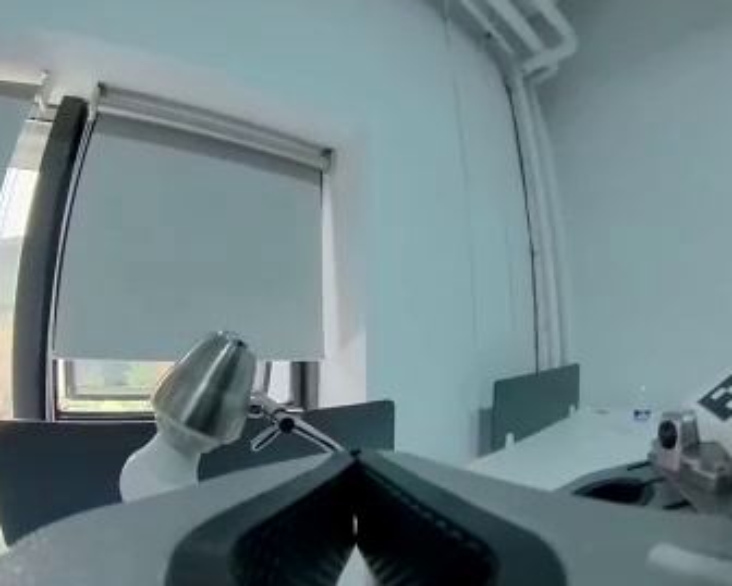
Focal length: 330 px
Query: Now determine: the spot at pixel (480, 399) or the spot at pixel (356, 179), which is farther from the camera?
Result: The spot at pixel (480, 399).
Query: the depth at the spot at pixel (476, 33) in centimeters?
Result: ~157 cm.
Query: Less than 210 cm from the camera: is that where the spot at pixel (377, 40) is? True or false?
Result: True.
